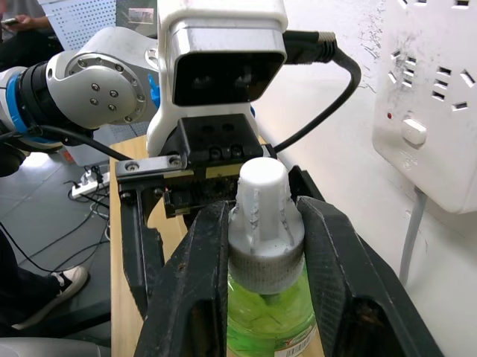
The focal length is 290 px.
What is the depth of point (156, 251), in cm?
11.3
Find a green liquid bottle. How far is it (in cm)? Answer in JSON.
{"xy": [269, 325], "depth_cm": 11.4}
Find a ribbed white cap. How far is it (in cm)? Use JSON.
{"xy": [265, 222], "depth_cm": 8.4}
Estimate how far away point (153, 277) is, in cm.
10.4
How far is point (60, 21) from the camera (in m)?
0.897
